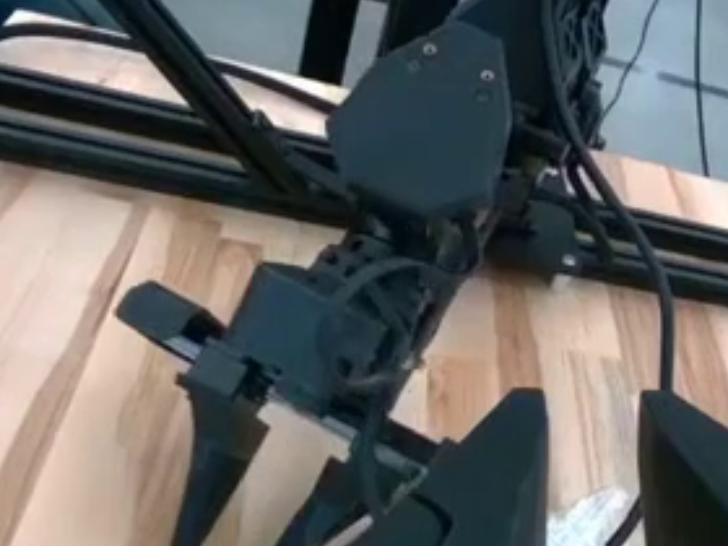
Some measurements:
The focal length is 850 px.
Question: Along the viewing direction, how far away is pixel column 555, row 451?
A) 941 mm B) 1890 mm C) 469 mm
Answer: C

Question: I'd like to know the distance between pixel column 61, row 284 and pixel column 180, row 146.
A) 412 mm B) 710 mm C) 139 mm D) 240 mm
Answer: C

Question: quick q: pixel column 378, row 396 under 500 mm from the cam?
A) Yes B) No
Answer: A

Question: Report the depth value at pixel column 386, row 89.
A) 606 mm B) 308 mm
Answer: B

Question: Say the depth of pixel column 625, row 305.
A) 363 mm B) 579 mm
Answer: B

Question: Which has the larger distance to the camera, pixel column 61, row 284 or pixel column 180, row 146?
A) pixel column 61, row 284 B) pixel column 180, row 146
Answer: B

Question: I'd like the distance from the camera to pixel column 40, row 144.
A) 1056 mm B) 553 mm
Answer: B

